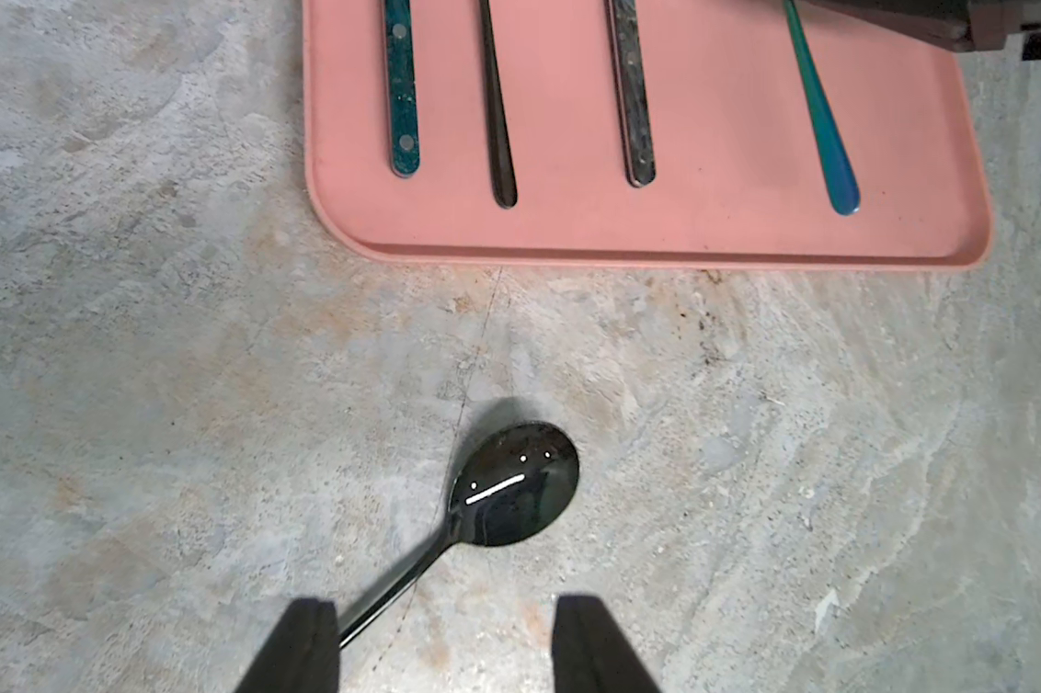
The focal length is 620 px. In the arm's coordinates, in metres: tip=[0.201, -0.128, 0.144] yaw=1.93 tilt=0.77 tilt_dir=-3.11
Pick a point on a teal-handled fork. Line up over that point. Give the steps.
Teal-handled fork: pixel (394, 2)
Going straight down, the gripper lands at: (332, 518)
Gap right in the image ≈ 0.016 m
Gap up in the image ≈ 0.195 m
Image right, in the arm's axes = (cos(yaw), sin(yaw)) = (cos(1.93), sin(1.93)) = (-0.352, 0.936)
Image up, in the arm's axes = (-sin(yaw), cos(yaw)) = (-0.936, -0.352)
Move = gap right · image right + gap up · image up = 0.016 · (-0.352, 0.936) + 0.195 · (-0.936, -0.352) = (-0.188, -0.054) m
Target = tip + move = (0.201, -0.128) + (-0.188, -0.054) = (0.013, -0.182) m
Length of the move = √((-0.188)² + (-0.054)²) = 0.196 m
Already lined up (within 0.02 m)? 0.196 ≥ 0.02, so no
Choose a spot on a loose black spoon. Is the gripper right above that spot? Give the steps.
Loose black spoon: pixel (513, 489)
Going straight down, the gripper lands at: (332, 518)
Gap right in the image ≈ 0.065 m
Gap up in the image ≈ 0.009 m
Image right, in the arm's axes = (cos(yaw), sin(yaw)) = (cos(1.93), sin(1.93)) = (-0.352, 0.936)
Image up, in the arm's axes = (-sin(yaw), cos(yaw)) = (-0.936, -0.352)
Move = gap right · image right + gap up · image up = 0.065 · (-0.352, 0.936) + 0.009 · (-0.936, -0.352) = (-0.031, 0.058) m
Target = tip + move = (0.201, -0.128) + (-0.031, 0.058) = (0.170, -0.070) m
Length of the move = √((-0.031)² + 0.058²) = 0.066 m
Lined up (within 0.02 m)? 0.066 ≥ 0.02, so no
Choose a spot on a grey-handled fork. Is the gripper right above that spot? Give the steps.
Grey-handled fork: pixel (619, 2)
Going straight down, the gripper lands at: (332, 518)
Gap right in the image ≈ 0.128 m
Gap up in the image ≈ 0.219 m
Image right, in the arm's axes = (cos(yaw), sin(yaw)) = (cos(1.93), sin(1.93)) = (-0.352, 0.936)
Image up, in the arm's axes = (-sin(yaw), cos(yaw)) = (-0.936, -0.352)
Move = gap right · image right + gap up · image up = 0.128 · (-0.352, 0.936) + 0.219 · (-0.936, -0.352) = (-0.250, 0.043) m
Target = tip + move = (0.201, -0.128) + (-0.250, 0.043) = (-0.049, -0.085) m
Length of the move = √((-0.250)² + 0.043²) = 0.254 m
Lined up (within 0.02 m)? 0.254 ≥ 0.02, so no
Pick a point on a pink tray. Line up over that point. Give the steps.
Pink tray: pixel (721, 237)
Going straight down, the gripper lands at: (332, 518)
Gap right in the image ≈ 0.182 m
Gap up in the image ≈ 0.114 m
Image right, in the arm's axes = (cos(yaw), sin(yaw)) = (cos(1.93), sin(1.93)) = (-0.352, 0.936)
Image up, in the arm's axes = (-sin(yaw), cos(yaw)) = (-0.936, -0.352)
Move = gap right · image right + gap up · image up = 0.182 · (-0.352, 0.936) + 0.114 · (-0.936, -0.352) = (-0.171, 0.130) m
Target = tip + move = (0.201, -0.128) + (-0.171, 0.130) = (0.030, 0.002) m
Length of the move = √((-0.171)² + 0.130²) = 0.215 m
Already lined up (within 0.02 m)? 0.215 ≥ 0.02, so no
